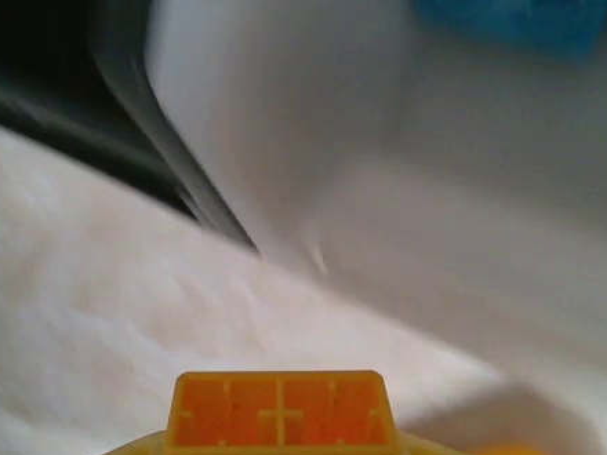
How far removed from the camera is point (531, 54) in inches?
4.67

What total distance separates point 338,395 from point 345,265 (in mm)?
65

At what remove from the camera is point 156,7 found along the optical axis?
0.06m

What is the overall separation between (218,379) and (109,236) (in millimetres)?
119

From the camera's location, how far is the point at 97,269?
19.6cm

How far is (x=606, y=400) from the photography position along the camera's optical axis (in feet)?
0.42

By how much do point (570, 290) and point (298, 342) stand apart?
7.5 centimetres

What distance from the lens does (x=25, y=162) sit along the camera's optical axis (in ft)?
0.66

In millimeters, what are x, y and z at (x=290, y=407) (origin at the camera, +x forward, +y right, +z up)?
(86, -2, -29)

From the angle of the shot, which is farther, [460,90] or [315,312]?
[315,312]

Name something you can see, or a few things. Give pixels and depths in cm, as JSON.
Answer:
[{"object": "white bin", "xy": [418, 171], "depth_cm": 13.5}, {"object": "orange-yellow brick", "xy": [277, 411], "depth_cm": 8.3}]

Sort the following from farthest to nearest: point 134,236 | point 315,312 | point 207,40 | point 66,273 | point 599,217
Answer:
1. point 66,273
2. point 134,236
3. point 315,312
4. point 599,217
5. point 207,40

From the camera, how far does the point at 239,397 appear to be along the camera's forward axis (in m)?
0.09

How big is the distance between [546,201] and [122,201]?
0.13 metres

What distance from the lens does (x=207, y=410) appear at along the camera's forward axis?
0.09 meters

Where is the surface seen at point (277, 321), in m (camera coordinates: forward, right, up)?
(0.165, -0.008, -0.029)

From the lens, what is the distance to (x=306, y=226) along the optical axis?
153 millimetres
